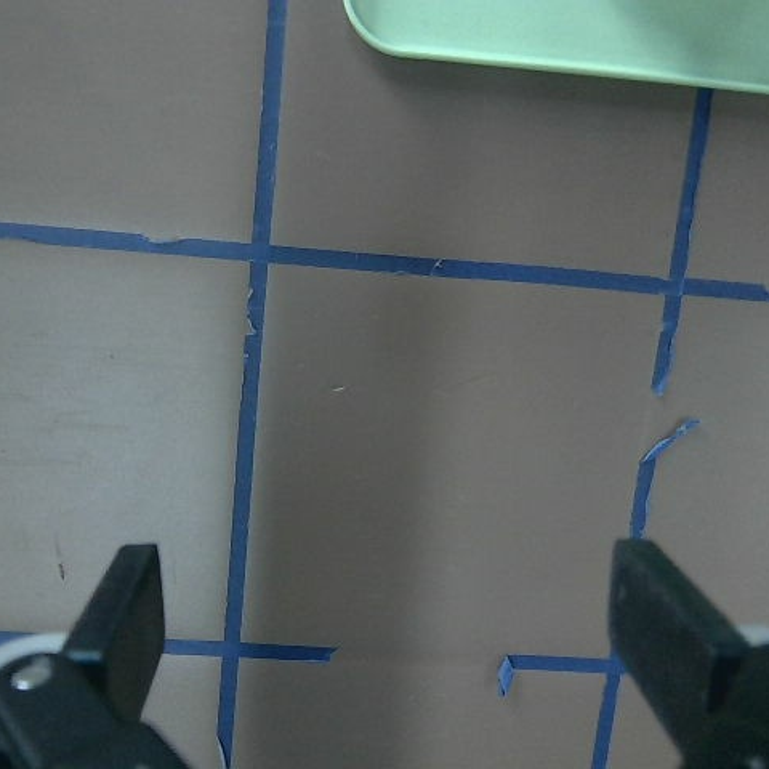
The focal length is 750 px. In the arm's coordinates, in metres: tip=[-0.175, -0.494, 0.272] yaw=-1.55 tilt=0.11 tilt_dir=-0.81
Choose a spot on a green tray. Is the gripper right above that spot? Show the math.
Green tray: at (768, 47)
Going straight down, the gripper lands at: (324, 385)
Error right in the picture ~ 0.248 m
Error up in the picture ~ 0.185 m
Picture right, in the arm's axes = (cos(yaw), sin(yaw)) = (cos(-1.55), sin(-1.55)) = (0.021, -1.000)
Picture up, in the arm's axes = (-sin(yaw), cos(yaw)) = (1.000, 0.021)
Move = error right * picture right + error up * picture up = 0.248 * (0.021, -1.000) + 0.185 * (1.000, 0.021) = (0.190, -0.244) m
New position = tip + move = (-0.175, -0.494) + (0.190, -0.244) = (0.015, -0.738) m
Length of the move = sqrt(0.190**2 + (-0.244)**2) = 0.309 m
Lined up (within 0.02 m)? 0.309 >= 0.02, so no
